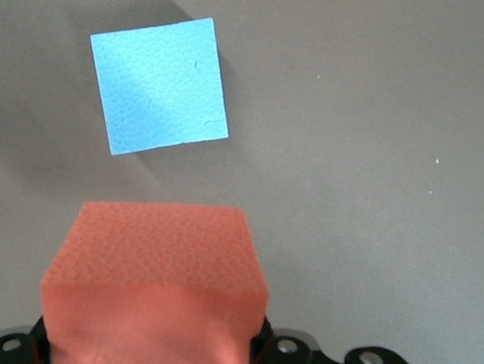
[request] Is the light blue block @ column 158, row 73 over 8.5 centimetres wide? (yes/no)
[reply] no
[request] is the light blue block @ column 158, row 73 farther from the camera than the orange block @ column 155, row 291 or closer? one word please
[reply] farther
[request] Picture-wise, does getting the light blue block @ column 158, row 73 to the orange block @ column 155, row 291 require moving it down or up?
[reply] down
